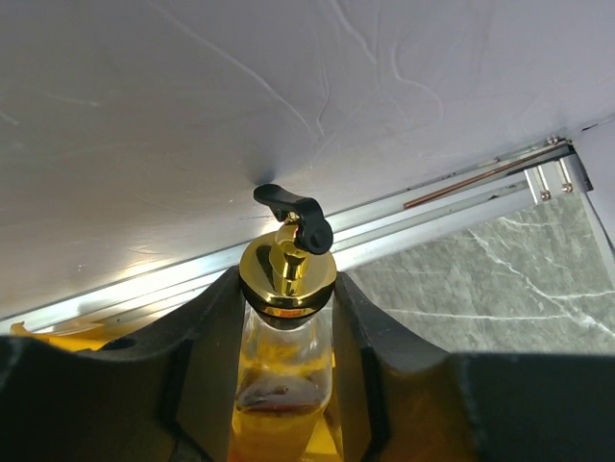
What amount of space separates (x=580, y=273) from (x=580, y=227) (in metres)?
0.050

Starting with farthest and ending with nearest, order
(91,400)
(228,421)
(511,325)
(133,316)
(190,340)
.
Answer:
(511,325)
(133,316)
(228,421)
(190,340)
(91,400)

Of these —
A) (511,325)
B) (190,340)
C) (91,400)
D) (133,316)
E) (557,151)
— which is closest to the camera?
(91,400)

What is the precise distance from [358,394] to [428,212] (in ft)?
1.110

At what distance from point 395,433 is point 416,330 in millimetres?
334

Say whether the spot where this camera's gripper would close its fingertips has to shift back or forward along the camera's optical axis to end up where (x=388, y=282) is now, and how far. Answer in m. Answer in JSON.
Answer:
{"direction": "forward", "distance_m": 0.225}

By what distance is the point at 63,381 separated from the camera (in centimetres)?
4.2

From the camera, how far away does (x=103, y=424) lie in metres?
0.051

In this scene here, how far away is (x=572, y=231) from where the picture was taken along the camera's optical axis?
0.404 metres

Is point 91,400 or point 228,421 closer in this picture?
point 91,400

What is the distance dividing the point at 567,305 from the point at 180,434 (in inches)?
17.46

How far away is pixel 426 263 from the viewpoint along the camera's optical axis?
38.1cm

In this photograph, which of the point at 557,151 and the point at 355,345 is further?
the point at 557,151

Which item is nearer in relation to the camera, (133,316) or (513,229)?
(133,316)

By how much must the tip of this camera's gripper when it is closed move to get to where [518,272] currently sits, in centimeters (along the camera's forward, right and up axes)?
(24.3, 22.9, -2.4)

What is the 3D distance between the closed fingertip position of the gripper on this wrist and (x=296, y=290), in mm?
16

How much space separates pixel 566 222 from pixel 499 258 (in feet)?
0.294

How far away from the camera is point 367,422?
0.073 metres

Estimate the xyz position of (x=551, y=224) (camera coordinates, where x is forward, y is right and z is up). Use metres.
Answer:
(0.401, 0.264, 0.009)

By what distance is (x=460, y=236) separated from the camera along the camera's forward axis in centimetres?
38.8

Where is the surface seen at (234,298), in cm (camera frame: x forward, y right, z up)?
(12.5, -2.4, -2.2)

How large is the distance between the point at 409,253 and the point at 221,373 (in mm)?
302

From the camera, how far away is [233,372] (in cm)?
12.7

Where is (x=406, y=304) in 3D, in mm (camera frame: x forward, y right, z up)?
(375, 100, -71)

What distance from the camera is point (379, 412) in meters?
0.064

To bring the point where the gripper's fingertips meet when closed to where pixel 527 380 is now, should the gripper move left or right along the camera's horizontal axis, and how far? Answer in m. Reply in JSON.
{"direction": "right", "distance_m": 0.025}

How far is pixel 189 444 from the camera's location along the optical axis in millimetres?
80
